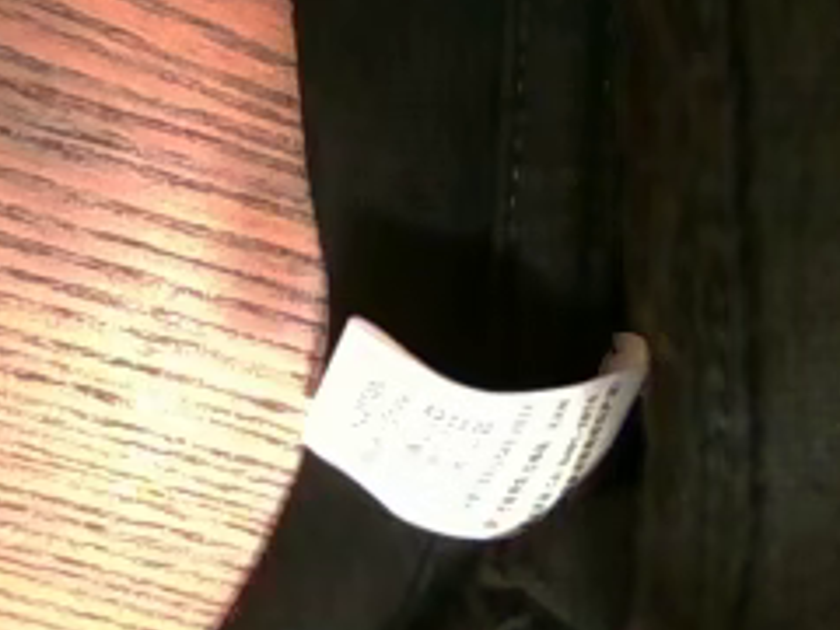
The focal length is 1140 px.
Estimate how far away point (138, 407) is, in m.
0.13
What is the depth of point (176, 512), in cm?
13.4
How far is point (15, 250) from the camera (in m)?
0.12
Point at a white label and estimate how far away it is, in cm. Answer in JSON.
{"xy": [470, 456], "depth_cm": 11.4}
